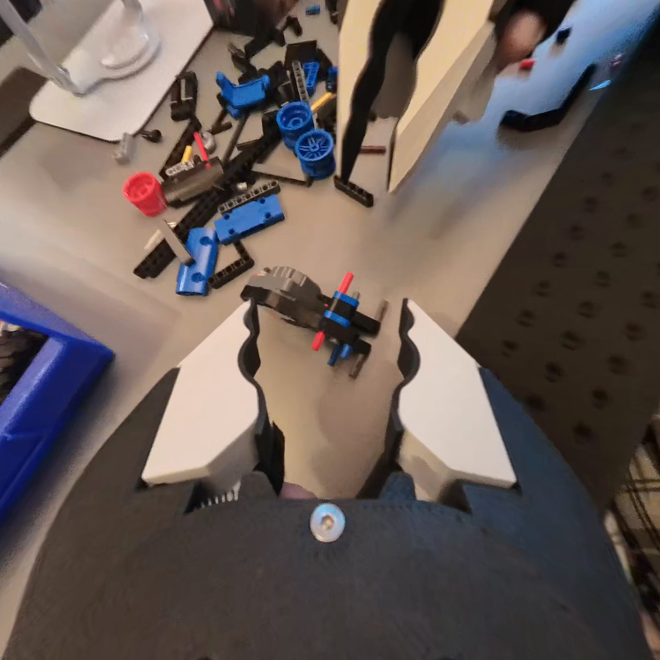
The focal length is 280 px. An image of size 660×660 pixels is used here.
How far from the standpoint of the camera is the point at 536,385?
14.9 centimetres

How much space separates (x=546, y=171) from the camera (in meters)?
0.203

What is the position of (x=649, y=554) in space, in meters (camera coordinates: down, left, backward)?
(0.143, -0.204, -0.177)

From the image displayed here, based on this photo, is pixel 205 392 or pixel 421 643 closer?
pixel 421 643

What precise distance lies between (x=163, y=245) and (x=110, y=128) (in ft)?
0.574

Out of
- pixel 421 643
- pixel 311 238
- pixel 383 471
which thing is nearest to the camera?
pixel 421 643

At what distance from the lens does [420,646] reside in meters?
0.037

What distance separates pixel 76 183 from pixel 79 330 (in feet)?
0.549

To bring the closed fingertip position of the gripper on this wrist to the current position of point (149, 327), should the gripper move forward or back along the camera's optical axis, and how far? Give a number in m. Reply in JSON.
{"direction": "forward", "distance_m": 0.069}

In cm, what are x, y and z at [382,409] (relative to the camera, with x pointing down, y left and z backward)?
(5.1, -3.3, -17.7)

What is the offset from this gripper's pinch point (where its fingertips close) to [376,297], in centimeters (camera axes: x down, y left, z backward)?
(-0.8, -3.3, -4.6)

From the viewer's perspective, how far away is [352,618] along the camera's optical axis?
39mm

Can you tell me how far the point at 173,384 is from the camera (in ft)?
0.273

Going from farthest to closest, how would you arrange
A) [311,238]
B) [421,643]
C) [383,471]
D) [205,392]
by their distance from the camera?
[311,238], [383,471], [205,392], [421,643]

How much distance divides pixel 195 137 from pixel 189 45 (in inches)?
5.44

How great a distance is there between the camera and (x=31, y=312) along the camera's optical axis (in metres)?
0.180

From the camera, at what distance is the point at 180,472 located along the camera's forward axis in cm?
6.1

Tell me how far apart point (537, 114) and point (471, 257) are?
0.125 metres

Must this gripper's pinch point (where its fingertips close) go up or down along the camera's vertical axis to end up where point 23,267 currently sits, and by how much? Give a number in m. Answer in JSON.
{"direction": "up", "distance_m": 0.043}

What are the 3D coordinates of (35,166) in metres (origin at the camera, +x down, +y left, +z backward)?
(-0.174, 0.314, -0.295)

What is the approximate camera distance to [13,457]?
6.56 inches

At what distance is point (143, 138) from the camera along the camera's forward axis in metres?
0.282

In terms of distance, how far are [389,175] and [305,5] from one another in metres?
0.322

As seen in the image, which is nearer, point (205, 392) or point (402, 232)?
point (205, 392)

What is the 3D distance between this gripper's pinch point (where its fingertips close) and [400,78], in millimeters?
132

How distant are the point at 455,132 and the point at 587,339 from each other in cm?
18.6

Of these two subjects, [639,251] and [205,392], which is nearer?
[205,392]
